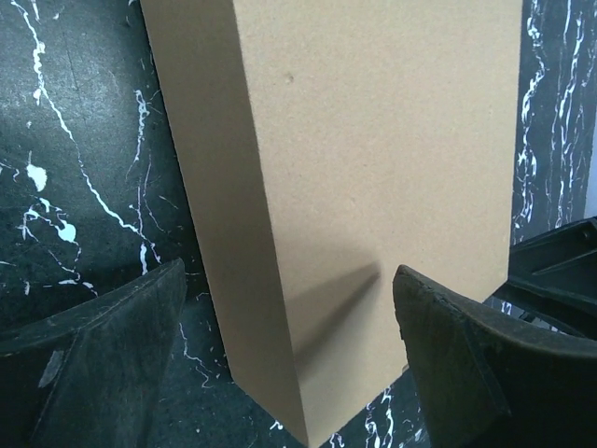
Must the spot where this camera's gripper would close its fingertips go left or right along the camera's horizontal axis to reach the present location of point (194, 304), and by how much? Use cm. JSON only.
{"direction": "left", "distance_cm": 4.4}

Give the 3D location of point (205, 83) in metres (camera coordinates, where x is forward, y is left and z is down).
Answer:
(0.118, 0.028, -0.046)

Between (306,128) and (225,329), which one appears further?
(225,329)

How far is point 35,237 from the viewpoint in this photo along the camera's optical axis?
0.129 m

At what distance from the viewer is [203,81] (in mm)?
119

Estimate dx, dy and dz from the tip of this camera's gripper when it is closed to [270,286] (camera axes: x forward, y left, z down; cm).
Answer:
(-2.1, 0.5, 0.2)

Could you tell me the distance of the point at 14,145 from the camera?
12.1 centimetres

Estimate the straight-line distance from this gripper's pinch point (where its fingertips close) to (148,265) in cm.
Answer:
6.0

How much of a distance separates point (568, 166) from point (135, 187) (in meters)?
0.553

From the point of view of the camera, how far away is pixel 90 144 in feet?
0.442

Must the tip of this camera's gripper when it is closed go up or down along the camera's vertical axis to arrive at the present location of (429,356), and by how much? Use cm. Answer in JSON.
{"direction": "down", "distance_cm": 2.0}

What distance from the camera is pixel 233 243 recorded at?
140 millimetres

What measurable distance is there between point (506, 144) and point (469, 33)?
0.074 metres

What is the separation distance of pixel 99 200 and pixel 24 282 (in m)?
0.039

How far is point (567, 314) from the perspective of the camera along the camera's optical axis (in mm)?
262

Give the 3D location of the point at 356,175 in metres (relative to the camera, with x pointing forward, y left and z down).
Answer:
(0.136, -0.024, -0.019)

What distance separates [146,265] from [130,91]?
7.0cm

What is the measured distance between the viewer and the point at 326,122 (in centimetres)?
12.3

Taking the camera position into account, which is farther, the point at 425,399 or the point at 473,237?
the point at 473,237

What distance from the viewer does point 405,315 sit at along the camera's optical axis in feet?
0.430

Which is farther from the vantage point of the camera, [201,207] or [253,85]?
[201,207]

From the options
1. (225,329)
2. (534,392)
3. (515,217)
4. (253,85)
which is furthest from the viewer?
(515,217)

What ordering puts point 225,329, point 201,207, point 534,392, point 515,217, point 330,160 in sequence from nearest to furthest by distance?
point 534,392, point 330,160, point 201,207, point 225,329, point 515,217

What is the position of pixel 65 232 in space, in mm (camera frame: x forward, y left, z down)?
(135, 84, 2)

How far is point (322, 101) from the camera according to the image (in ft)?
0.394

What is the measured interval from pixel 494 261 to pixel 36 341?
237 millimetres

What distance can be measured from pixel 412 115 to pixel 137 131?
11.2 centimetres
